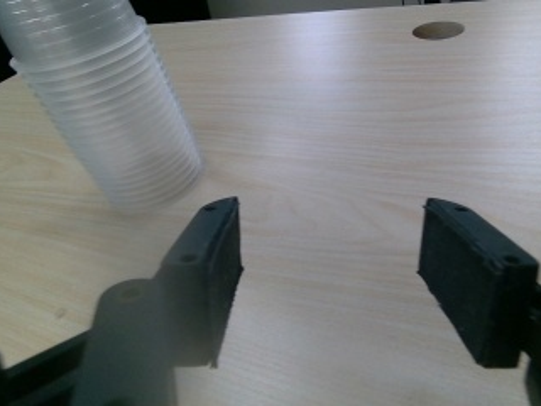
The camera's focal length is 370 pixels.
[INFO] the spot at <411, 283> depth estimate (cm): 16
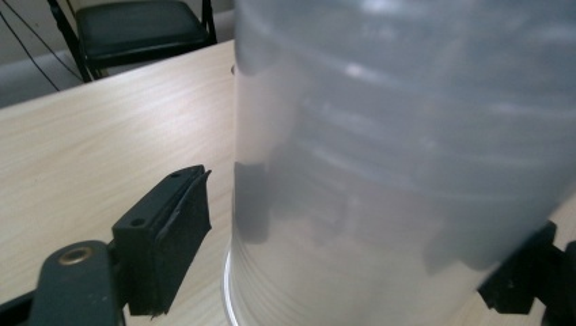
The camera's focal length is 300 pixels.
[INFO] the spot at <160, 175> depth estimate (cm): 25
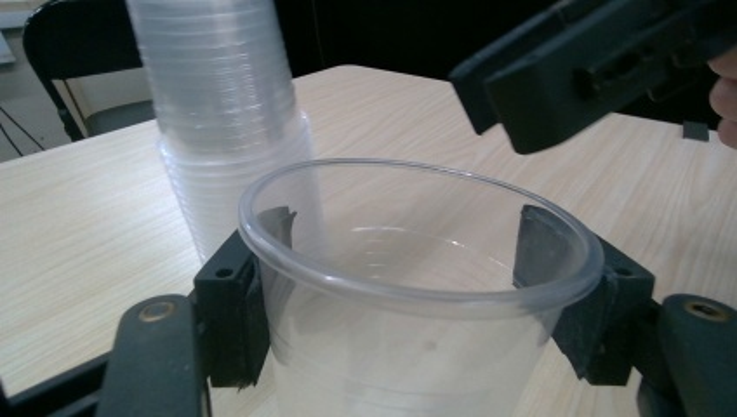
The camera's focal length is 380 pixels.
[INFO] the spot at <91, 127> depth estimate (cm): 110
